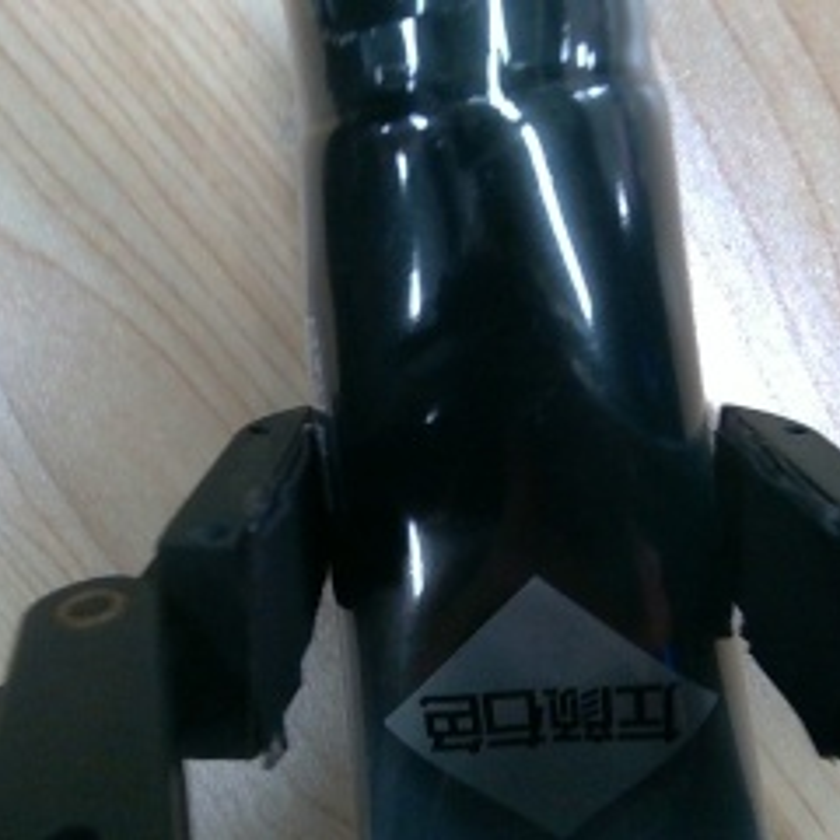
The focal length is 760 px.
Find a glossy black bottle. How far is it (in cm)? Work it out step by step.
Pixel: (509, 376)
Edge pixels: (331, 425), (697, 393)
Size in the image = √((697 - 331)² + (425 - 393)²) = 367 px
Actual size ≈ 3.7 cm
Depth = focal length × actual size / size in the image = 760 × 3.7 / 367 = 7.7 cm
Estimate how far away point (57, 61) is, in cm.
10.2
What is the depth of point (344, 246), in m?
0.074
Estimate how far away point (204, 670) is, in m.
0.067
